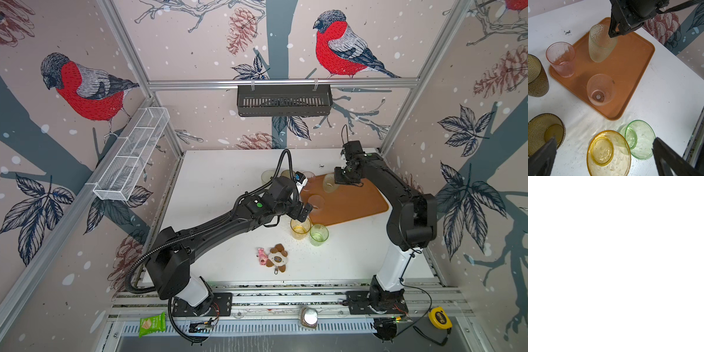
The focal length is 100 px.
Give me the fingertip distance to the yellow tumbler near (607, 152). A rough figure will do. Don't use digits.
twenty centimetres

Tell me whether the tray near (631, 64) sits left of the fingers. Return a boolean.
false

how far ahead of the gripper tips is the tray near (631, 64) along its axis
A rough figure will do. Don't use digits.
thirty-two centimetres

